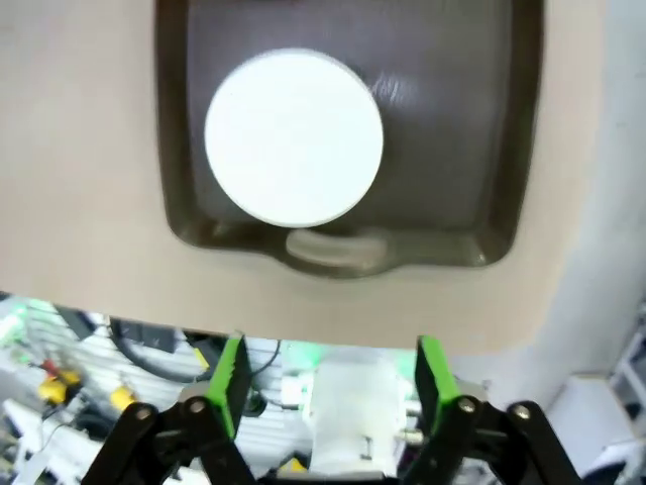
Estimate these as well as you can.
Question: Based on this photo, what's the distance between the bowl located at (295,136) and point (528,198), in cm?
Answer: Approximately 20.1 cm.

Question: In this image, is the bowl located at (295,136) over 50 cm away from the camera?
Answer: nope

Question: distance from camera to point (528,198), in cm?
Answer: Its depth is about 27.4 cm.

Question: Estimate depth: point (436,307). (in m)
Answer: I'd estimate 0.328 m.

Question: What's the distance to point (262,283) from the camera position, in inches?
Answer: I'd estimate 13.1 in.

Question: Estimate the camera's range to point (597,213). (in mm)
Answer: Its depth is about 1133 mm.

